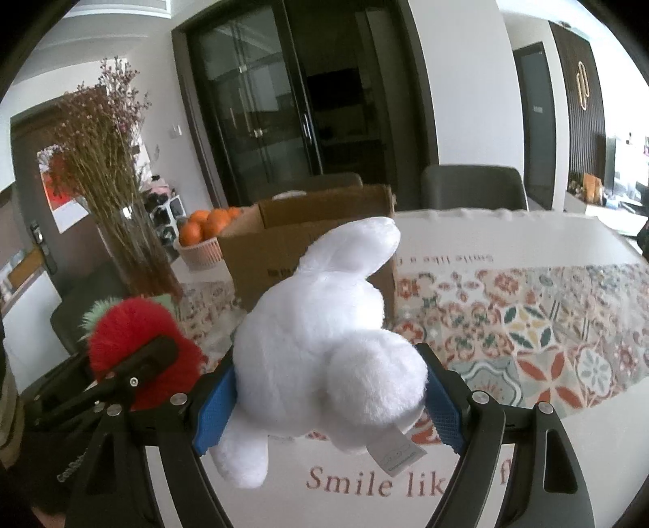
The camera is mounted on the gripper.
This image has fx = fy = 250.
Is pixel (x=291, y=210) more remote from the camera than the white plush rabbit near (x=320, y=349)?
yes

Which of pixel (x=367, y=256) and pixel (x=322, y=294) is at the front, depth-wise?
Pixel (x=322, y=294) sits closer.

If I drew a straight line from pixel (x=397, y=342) to pixel (x=367, y=256), how long would it be?
~4.7 centimetres

Distance of pixel (x=380, y=111) from camera < 100 centimetres?
no

